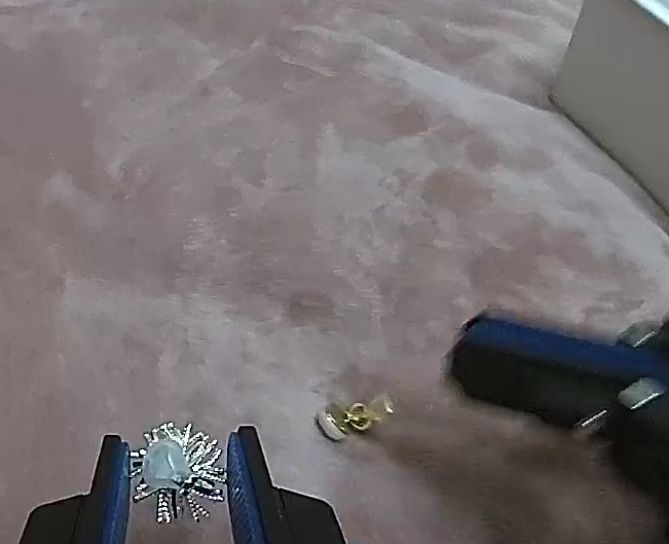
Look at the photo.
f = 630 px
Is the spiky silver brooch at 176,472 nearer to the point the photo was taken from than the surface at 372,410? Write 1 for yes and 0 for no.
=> 1
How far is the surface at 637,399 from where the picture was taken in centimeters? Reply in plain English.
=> The surface at 637,399 lies at roughly 12.7 cm from the camera.
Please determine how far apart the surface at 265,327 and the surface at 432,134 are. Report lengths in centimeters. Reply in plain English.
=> The distance separating the surface at 265,327 and the surface at 432,134 is roughly 13.5 cm.
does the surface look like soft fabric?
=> Yes, it looks plush.
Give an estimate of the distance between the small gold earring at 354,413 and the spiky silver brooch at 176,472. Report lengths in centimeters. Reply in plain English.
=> The vector from the small gold earring at 354,413 to the spiky silver brooch at 176,472 has a length of 10.1 cm.
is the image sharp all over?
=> No, it's a bit soft, and the dark object at the right is blurred.
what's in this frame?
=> Gripper jaws on either side of a spiky silver piece with a pale round centre, a small gold and white trinket nearby, another dark and blue gripper at the right, and a pale box-like object in the top right corner, all on a pinkish plush surface.
